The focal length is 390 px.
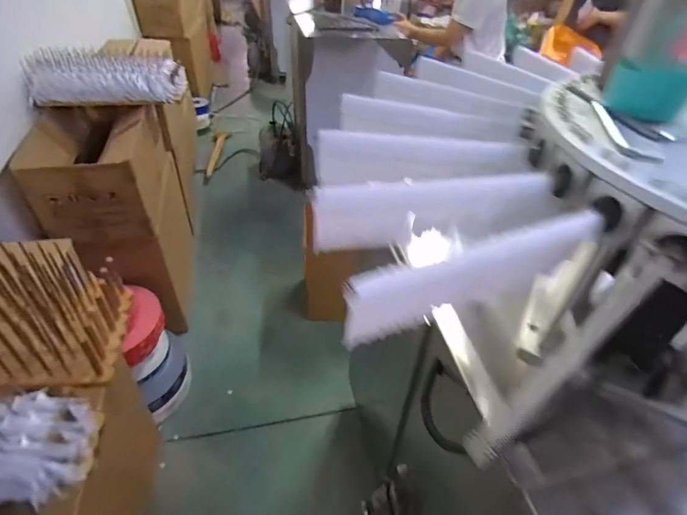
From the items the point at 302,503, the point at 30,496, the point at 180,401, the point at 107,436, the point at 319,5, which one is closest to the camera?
the point at 30,496

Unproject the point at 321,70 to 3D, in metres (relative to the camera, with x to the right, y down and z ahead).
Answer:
(-0.120, -1.007, 2.091)

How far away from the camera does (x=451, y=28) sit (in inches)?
71.77

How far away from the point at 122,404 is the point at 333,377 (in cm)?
70.8

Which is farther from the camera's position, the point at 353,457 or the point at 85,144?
the point at 85,144

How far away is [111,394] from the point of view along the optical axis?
39.54 inches

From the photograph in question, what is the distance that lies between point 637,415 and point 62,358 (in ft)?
2.829

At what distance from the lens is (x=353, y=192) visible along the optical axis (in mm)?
323

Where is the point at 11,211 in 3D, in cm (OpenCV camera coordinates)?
(-97.8, -13.5, 116.8)

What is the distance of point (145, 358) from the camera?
4.449 ft

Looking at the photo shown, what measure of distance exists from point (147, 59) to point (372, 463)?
1625mm

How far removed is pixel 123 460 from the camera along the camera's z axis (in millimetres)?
1093

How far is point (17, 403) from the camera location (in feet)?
1.629

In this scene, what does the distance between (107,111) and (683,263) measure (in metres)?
1.804

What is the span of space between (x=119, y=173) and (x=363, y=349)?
1.012m

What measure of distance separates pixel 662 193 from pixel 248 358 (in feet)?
4.808

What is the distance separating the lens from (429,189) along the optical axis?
33.8cm

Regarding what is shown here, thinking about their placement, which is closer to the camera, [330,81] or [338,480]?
[338,480]

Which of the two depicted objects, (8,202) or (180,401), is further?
(180,401)

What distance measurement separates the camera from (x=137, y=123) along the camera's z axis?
1308 mm

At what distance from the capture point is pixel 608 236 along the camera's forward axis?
0.306 meters

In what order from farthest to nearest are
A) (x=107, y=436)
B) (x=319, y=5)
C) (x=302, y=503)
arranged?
(x=319, y=5), (x=302, y=503), (x=107, y=436)

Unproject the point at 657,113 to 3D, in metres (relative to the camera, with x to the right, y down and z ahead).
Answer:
(0.309, -0.142, 0.375)
